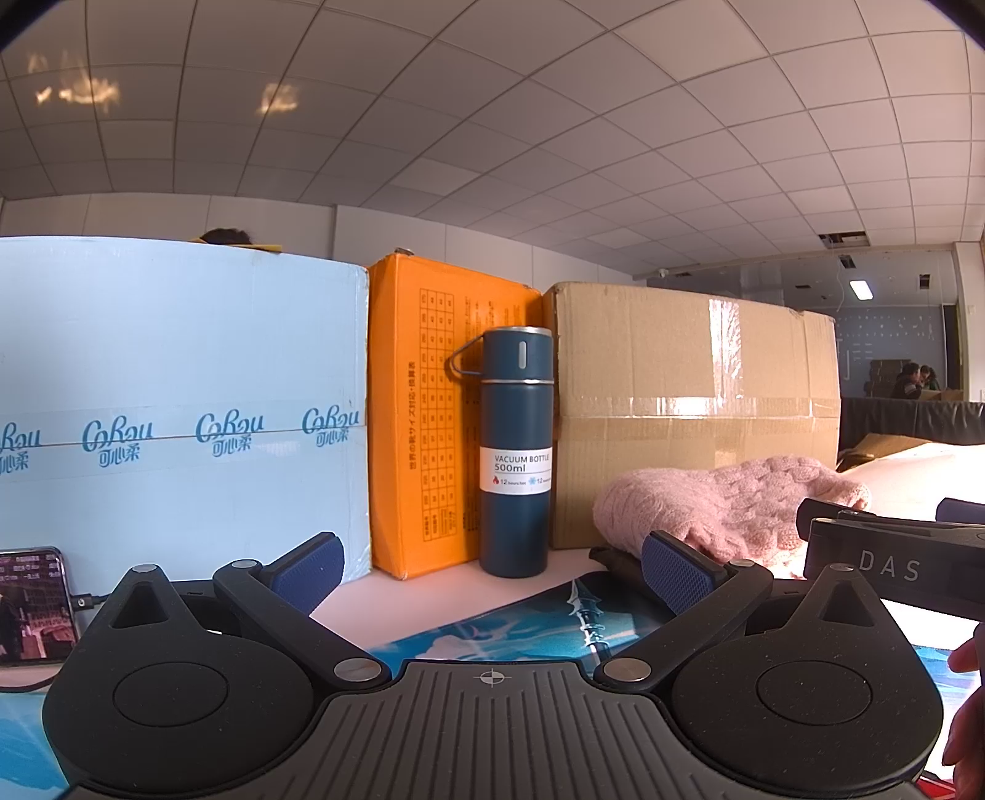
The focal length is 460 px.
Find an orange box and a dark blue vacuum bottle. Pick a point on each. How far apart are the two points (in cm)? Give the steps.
Orange box: at (425, 306), depth ≈ 38.9 cm
Dark blue vacuum bottle: at (518, 357), depth ≈ 37.8 cm
Offset in the image plane ≈ 9.2 cm
Depth offset = 38.9 − 37.8 = 1.1 cm
Total distance = √(offset in the image plane² + depth offset²) = √(9.2² + 1.1²) = 9.3 cm
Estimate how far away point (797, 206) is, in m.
3.064
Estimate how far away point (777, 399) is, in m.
0.483
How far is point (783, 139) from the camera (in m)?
2.155
